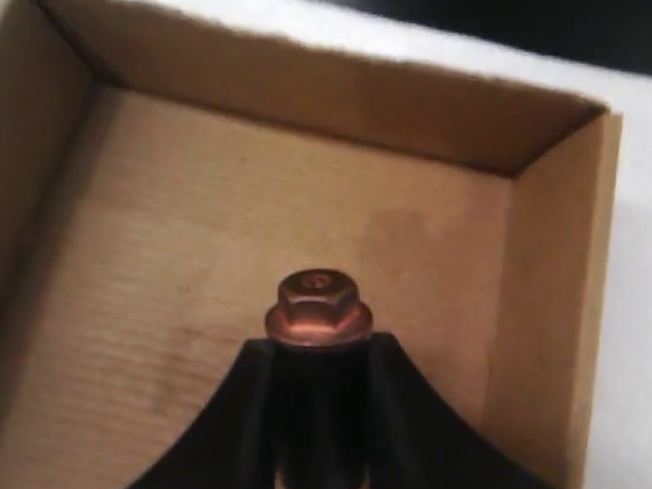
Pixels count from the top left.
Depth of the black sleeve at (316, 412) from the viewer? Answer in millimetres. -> 109 mm
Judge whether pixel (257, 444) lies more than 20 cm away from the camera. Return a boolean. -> false
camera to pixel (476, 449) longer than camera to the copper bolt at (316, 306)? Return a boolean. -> false
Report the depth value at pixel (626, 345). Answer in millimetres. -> 190 mm
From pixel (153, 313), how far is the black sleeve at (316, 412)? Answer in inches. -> 3.9 in
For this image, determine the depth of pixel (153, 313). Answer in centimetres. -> 19.0 cm
